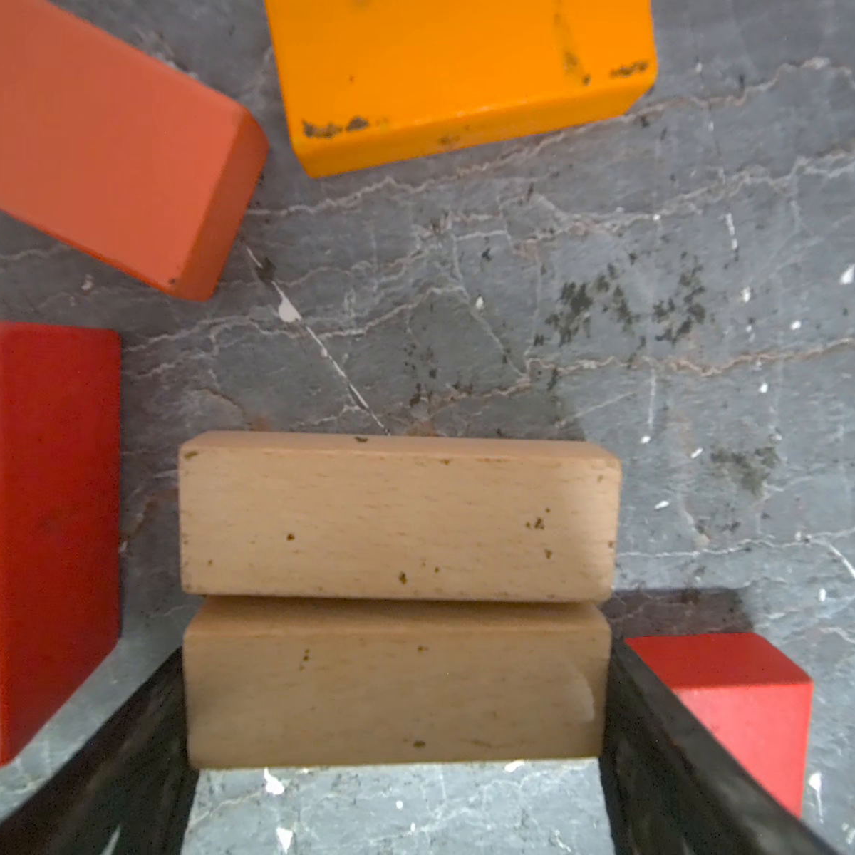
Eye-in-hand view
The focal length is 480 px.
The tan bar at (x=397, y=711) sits 16 millimetres from the gripper's fingertips.
